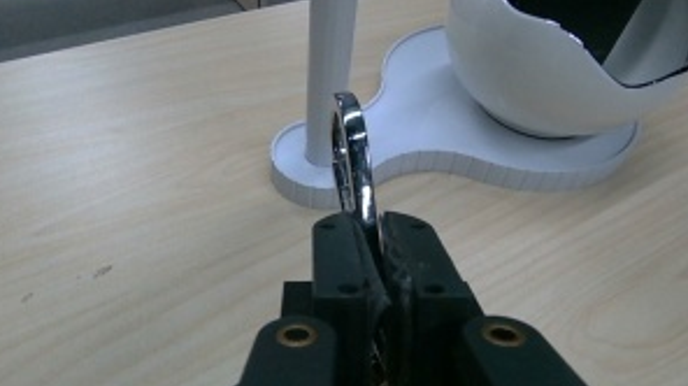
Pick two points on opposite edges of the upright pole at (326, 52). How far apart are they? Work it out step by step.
True span ≈ 1.9 cm
Endpoints: (309, 52), (351, 53)
Span in pixels = √((351 - 309)² + (53 - 52)²) = 42 px
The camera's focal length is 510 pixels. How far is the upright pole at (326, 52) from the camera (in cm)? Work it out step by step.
Depth = focal length · true span / span in pixels = 510 · 1.9 / 42 = 23.1 cm
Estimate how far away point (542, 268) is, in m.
0.255
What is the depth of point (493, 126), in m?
0.311
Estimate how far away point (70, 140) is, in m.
0.298
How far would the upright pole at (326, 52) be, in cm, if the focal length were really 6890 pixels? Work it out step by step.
Depth = focal length · true span / span in pixels = 6890 · 1.9 / 42 = 311.7 cm
